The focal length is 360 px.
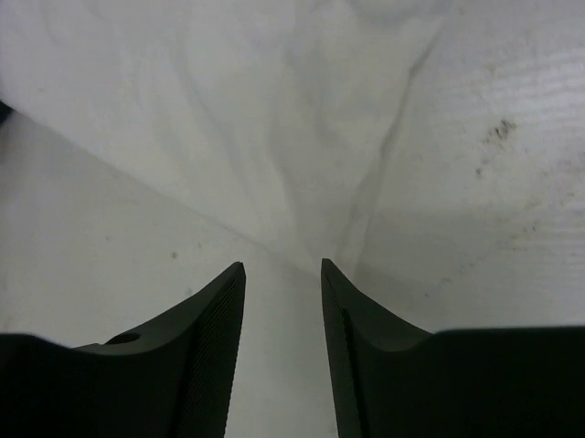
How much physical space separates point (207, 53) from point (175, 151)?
6.2 centimetres

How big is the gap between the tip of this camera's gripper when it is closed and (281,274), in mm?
54

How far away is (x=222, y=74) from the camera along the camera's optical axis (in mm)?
205

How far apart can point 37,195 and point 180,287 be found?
179 millimetres

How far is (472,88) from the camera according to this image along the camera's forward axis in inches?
5.81

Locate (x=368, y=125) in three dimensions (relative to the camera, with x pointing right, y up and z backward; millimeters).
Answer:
(35, 46, -170)

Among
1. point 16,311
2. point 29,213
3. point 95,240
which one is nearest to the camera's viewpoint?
point 95,240

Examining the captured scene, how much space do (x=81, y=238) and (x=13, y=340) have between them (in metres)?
0.291

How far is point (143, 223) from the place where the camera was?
25.0 centimetres

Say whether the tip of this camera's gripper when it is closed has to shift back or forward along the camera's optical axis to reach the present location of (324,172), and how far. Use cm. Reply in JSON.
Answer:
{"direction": "forward", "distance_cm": 3.4}

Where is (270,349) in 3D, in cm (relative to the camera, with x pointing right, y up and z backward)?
(-1.4, -7.5, -21.2)

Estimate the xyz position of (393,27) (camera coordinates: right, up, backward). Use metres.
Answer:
(0.044, 0.087, -0.159)

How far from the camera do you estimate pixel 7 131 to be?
0.323 m

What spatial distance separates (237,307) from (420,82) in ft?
0.401

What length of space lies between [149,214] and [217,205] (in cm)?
6.0

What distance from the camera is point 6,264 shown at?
0.351 meters

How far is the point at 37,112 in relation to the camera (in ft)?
0.974

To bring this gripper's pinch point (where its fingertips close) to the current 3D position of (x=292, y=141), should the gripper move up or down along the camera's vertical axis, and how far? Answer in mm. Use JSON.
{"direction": "up", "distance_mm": 62}

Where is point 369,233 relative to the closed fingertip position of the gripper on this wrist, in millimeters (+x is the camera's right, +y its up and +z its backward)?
(42, 14, -26)

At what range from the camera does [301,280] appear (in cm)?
19.6

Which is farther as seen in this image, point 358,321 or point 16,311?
point 16,311

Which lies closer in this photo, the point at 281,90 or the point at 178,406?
the point at 178,406

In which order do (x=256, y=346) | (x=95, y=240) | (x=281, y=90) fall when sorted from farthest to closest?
1. (x=95, y=240)
2. (x=256, y=346)
3. (x=281, y=90)

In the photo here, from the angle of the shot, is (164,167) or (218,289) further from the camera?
(164,167)

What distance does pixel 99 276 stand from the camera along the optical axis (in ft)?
0.926

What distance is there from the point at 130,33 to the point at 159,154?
0.084 m

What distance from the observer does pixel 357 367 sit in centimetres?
6.1
